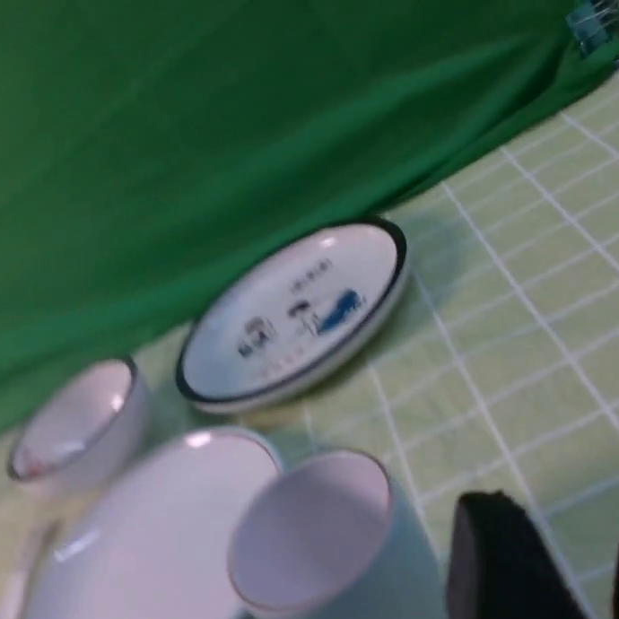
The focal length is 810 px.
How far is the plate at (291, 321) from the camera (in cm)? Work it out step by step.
True size ~ 18.8 cm
Edges: (189, 399), (403, 235)
Size in the image = sqrt((403 - 189)**2 + (399 - 235)**2) = 270 px
Depth = focal length * true size / size in the image = 810 * 18.8 / 270 = 56.4 cm
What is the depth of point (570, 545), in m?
0.330
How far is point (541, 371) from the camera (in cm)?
41.7
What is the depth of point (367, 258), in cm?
59.8
